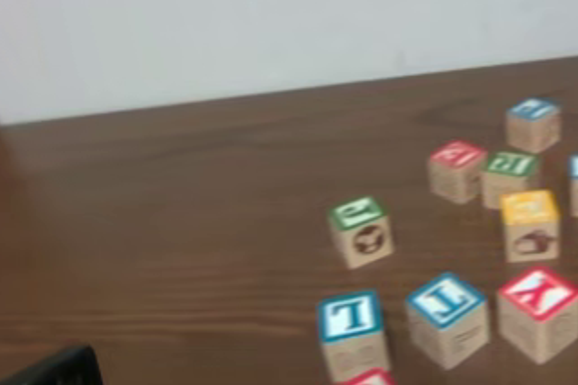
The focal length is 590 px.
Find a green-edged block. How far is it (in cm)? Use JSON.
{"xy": [359, 211], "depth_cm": 37.1}
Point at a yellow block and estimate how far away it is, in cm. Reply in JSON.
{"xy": [526, 207], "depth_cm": 34.8}
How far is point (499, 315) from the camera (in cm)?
30.2
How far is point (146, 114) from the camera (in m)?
0.649
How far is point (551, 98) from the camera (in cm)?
52.5
